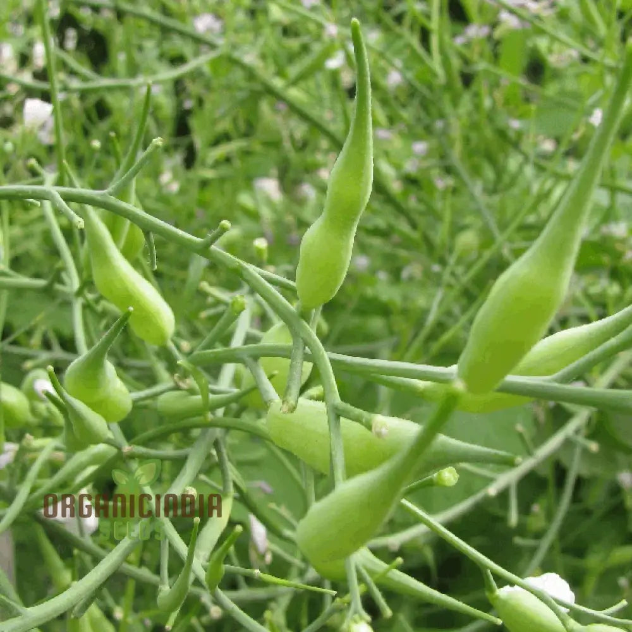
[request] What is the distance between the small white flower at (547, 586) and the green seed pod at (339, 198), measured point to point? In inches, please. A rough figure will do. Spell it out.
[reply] three inches
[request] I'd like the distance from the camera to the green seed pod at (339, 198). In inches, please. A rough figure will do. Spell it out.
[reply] seven inches
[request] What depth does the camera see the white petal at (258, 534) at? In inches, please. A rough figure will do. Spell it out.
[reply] nine inches
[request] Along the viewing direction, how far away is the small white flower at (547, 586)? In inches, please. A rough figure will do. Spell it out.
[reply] seven inches
